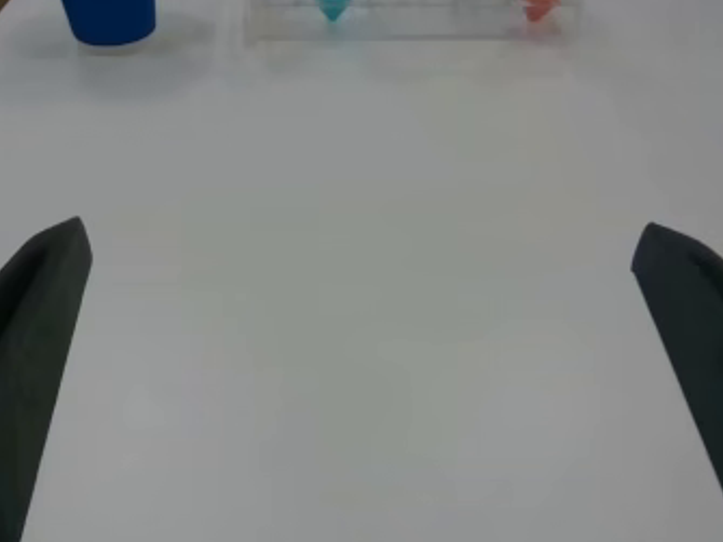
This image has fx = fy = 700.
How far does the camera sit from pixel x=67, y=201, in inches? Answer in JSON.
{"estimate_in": 14.0}
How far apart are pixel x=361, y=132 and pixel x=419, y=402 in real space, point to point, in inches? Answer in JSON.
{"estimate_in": 7.6}
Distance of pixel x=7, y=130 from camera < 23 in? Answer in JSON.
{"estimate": true}
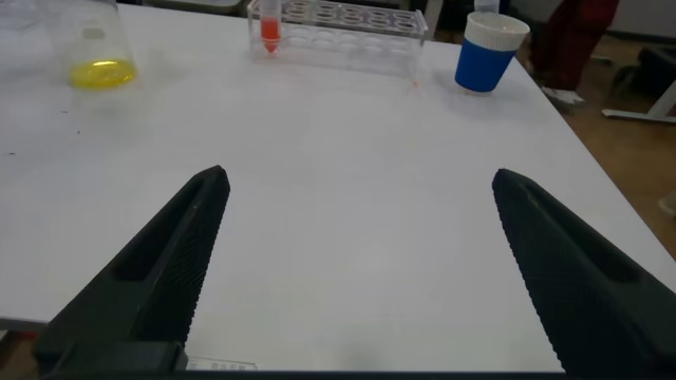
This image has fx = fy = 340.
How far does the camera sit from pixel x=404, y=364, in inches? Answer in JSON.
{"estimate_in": 8.5}
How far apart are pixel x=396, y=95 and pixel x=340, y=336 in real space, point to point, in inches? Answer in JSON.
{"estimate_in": 13.4}
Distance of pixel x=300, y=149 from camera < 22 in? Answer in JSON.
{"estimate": true}
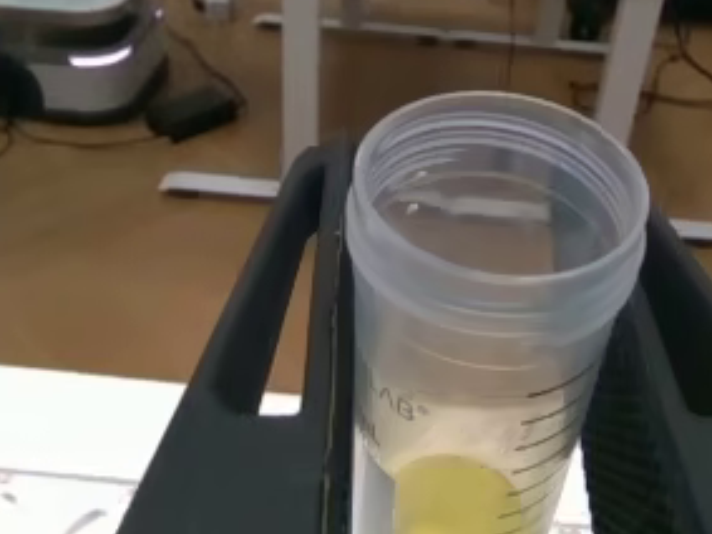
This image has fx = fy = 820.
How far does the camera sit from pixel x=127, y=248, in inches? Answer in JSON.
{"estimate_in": 62.0}
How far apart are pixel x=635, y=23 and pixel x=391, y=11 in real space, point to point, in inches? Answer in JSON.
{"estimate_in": 53.4}
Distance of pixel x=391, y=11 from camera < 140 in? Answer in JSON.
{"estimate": true}
